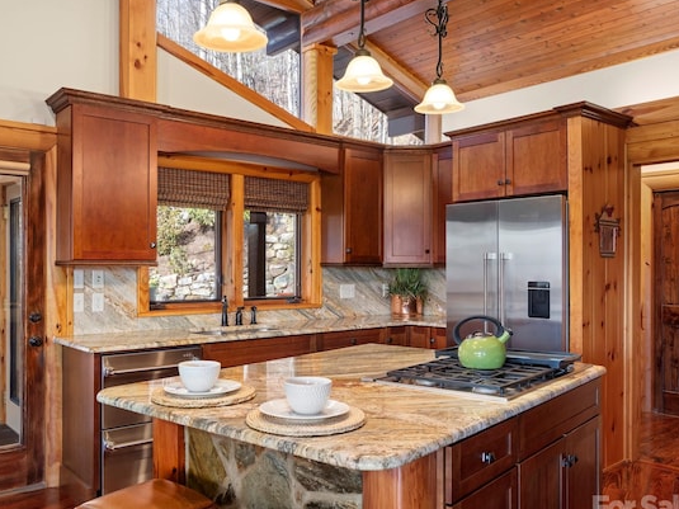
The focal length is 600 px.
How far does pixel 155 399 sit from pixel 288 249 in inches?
132

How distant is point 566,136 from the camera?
391cm

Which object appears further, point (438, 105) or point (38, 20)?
point (38, 20)

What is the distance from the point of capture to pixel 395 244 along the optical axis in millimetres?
5220

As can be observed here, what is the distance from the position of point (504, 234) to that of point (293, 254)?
1.86m

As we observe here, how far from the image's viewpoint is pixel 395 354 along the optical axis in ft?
9.44

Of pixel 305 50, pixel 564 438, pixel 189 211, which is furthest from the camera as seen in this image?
pixel 305 50

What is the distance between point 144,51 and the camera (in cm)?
403

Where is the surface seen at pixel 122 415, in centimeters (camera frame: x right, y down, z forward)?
(-122, 91, 329)

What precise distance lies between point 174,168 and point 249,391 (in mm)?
2691

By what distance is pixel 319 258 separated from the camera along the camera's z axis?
512 cm

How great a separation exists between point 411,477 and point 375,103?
4.65m

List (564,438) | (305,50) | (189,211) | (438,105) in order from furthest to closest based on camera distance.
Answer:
(305,50), (189,211), (438,105), (564,438)

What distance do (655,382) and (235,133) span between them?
14.6ft

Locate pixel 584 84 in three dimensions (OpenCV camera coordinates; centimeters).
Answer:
(191, -133, 475)

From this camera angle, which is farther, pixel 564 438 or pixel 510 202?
pixel 510 202

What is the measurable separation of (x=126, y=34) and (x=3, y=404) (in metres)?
2.51

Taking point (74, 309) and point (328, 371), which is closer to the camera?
point (328, 371)

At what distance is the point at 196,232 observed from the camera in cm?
448

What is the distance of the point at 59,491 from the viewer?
137 inches

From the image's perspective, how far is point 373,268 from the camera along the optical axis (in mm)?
5604

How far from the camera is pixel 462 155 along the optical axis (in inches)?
178

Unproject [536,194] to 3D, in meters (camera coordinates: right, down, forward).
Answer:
(1.32, -0.40, 4.07)
